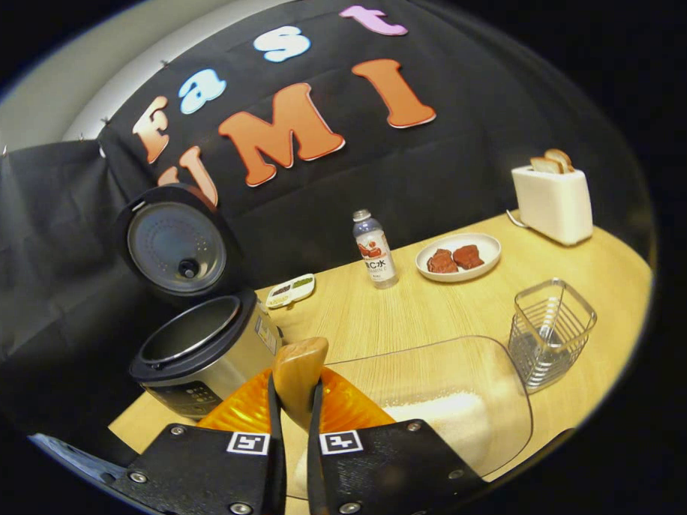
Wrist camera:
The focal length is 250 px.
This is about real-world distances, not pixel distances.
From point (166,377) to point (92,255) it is 88.8 cm.
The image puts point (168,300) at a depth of 39.0 cm.
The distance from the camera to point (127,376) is 49.3 cm.
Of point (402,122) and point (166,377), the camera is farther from point (402,122).
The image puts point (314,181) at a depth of 71.1 cm.
